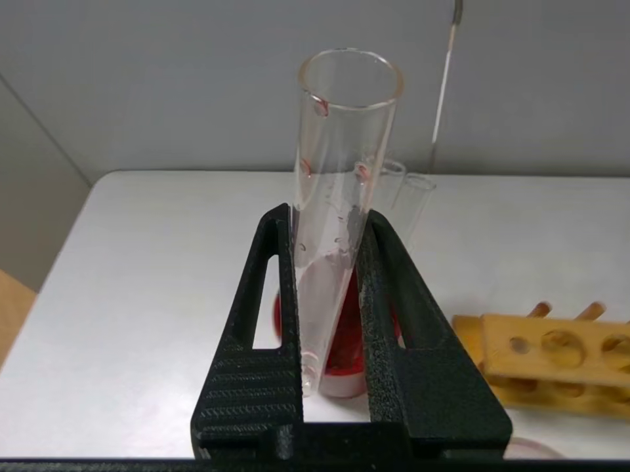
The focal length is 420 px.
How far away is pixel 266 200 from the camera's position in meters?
0.449

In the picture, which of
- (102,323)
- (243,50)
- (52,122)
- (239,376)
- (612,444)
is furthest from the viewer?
(52,122)

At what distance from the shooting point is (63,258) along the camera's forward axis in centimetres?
43.8

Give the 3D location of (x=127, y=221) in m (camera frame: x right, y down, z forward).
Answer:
(-0.209, -0.016, 0.457)

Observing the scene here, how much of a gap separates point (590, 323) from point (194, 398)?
0.935ft

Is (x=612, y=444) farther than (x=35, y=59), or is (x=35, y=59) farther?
(x=35, y=59)

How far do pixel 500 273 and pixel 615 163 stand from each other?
0.168 metres

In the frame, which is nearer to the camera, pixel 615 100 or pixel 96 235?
pixel 615 100

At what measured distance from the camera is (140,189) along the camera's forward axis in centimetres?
48.1

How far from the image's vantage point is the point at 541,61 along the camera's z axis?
34.0 centimetres

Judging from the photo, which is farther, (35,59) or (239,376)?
(35,59)

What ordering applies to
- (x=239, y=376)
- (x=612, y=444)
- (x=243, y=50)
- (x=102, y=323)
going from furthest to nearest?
(x=102, y=323), (x=243, y=50), (x=612, y=444), (x=239, y=376)

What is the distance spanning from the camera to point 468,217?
410mm

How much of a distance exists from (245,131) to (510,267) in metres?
0.280

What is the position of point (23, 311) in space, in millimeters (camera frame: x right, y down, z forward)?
(-955, 247, 1317)

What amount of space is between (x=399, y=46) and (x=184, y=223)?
26.9 centimetres

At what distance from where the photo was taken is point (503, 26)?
0.320 meters

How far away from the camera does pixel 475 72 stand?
35.4 centimetres

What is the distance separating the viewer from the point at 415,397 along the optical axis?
7.2 centimetres

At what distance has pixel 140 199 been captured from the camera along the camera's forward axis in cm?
47.2

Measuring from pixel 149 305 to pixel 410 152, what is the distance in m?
0.299

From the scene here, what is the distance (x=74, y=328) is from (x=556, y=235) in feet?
1.490

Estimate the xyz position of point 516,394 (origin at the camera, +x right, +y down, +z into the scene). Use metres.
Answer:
(0.142, 0.113, 0.310)
